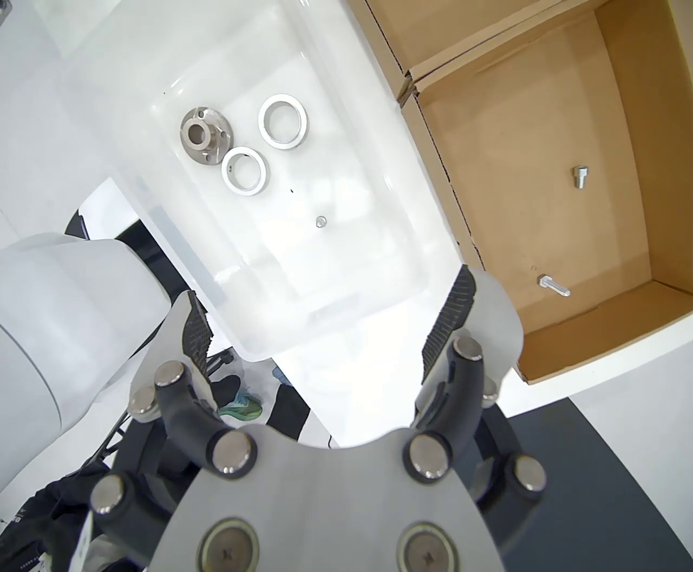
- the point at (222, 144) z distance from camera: 26.8 cm
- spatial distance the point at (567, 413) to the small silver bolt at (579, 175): 96.7 cm
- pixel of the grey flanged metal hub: (220, 135)
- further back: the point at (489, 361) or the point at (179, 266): The point at (179, 266)
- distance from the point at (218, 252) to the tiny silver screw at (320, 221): 13.4 cm
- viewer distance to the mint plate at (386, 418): No mint plate in view
